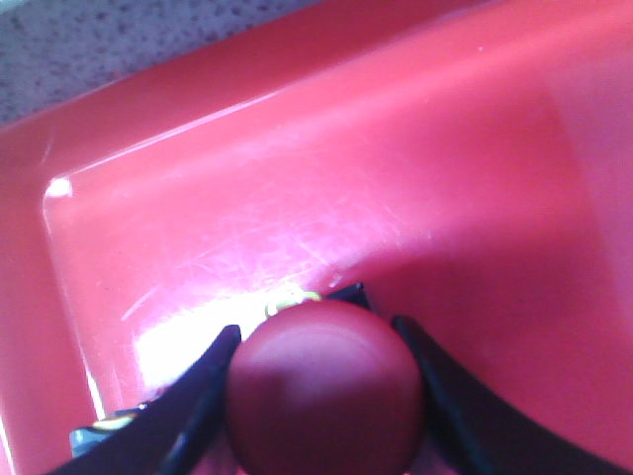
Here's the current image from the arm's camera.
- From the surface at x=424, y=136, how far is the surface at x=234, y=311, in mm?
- ~84 mm
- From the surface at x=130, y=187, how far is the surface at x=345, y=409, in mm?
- ~121 mm
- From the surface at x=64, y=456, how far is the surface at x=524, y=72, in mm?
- ~195 mm
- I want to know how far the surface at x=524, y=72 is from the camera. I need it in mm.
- Roughly 150 mm from the viewpoint.
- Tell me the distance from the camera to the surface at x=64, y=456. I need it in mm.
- About 166 mm.
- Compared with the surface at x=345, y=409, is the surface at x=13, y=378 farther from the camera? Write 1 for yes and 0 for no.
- 1
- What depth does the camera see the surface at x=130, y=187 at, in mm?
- Roughly 169 mm from the viewpoint.
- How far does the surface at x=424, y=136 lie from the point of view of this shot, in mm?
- 153 mm.
